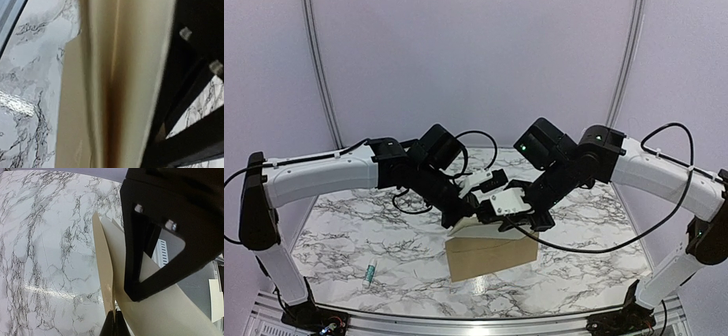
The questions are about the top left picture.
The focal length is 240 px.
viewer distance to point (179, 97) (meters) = 0.10
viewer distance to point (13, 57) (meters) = 0.28
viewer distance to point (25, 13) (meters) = 0.29
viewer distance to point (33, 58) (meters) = 0.29
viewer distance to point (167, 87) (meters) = 0.10
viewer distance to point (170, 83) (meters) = 0.10
